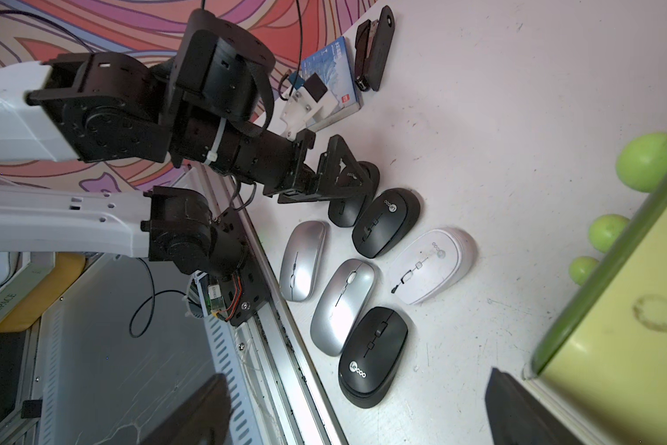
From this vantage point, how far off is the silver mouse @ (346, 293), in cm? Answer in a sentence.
The distance from the camera to the silver mouse @ (346, 293) is 36.4 cm.
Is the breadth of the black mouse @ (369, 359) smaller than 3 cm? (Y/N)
N.
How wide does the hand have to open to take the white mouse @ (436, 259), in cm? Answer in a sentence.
From the image, the width of the white mouse @ (436, 259) is estimated at 6.0 cm.
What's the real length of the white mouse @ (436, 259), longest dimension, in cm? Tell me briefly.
Along its longest axis, the white mouse @ (436, 259) measures 10.7 cm.
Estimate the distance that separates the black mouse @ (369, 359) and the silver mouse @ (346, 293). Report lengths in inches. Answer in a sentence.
The actual distance between the black mouse @ (369, 359) and the silver mouse @ (346, 293) is close to 3.1 in.
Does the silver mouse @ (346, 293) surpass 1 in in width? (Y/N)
Y.
